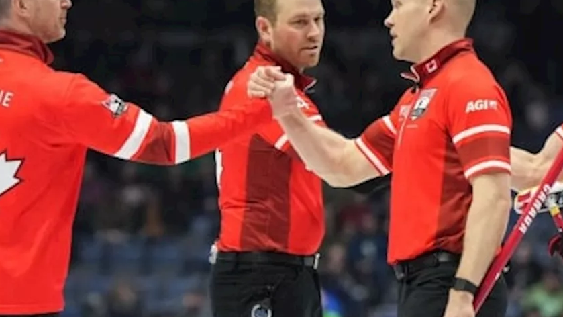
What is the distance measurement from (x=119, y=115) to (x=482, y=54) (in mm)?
25756

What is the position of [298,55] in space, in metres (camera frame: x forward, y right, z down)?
(10.78, 0.07, -0.40)

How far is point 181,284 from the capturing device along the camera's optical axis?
28143mm

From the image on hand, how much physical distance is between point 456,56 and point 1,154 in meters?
1.60

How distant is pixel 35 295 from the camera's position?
927 cm

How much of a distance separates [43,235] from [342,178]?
1706mm

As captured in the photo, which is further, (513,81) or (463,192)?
(513,81)

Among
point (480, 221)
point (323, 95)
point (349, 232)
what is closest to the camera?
point (480, 221)

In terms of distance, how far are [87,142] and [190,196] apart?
2134cm

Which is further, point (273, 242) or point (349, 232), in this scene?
point (349, 232)

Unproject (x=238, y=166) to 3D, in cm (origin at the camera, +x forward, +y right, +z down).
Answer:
(1066, -17, 3)

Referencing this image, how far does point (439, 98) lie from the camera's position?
924 cm

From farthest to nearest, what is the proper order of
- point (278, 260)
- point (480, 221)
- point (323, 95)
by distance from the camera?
point (323, 95)
point (278, 260)
point (480, 221)

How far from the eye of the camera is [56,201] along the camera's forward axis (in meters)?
9.37

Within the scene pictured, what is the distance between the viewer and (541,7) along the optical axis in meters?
35.9

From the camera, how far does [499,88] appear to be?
30.3ft

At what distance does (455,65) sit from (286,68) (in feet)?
4.93

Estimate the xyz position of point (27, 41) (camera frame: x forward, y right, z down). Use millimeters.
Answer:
(9604, -879, -406)

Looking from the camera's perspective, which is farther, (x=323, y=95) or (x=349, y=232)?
(x=323, y=95)

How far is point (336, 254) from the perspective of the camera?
25.8 meters

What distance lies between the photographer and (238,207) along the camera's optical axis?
34.9ft

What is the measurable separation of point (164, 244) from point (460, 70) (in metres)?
20.3

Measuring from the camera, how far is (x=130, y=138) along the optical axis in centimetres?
937
